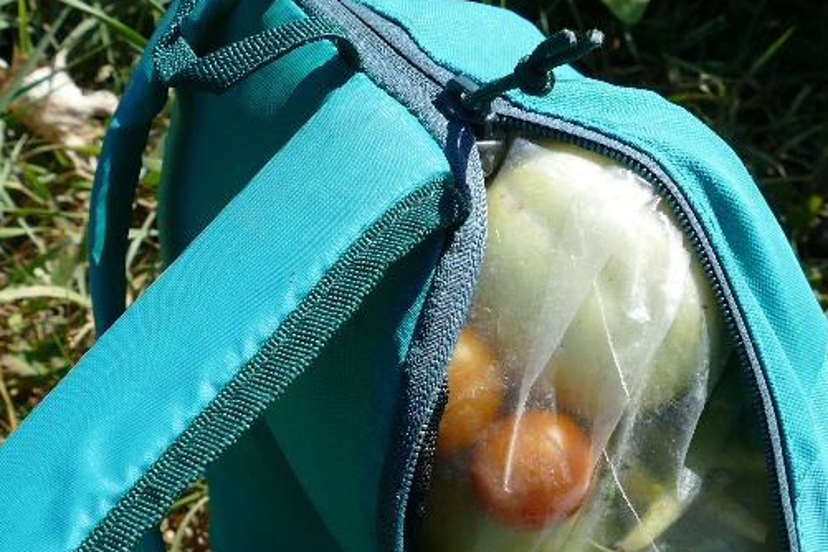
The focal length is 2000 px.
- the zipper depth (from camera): 59 centimeters
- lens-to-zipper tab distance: 57 centimeters
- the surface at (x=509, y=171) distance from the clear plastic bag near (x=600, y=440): 8 centimeters
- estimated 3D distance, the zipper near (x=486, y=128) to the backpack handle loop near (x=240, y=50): 9 centimeters
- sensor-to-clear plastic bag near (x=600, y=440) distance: 58 centimeters
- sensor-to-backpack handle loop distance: 62 centimeters
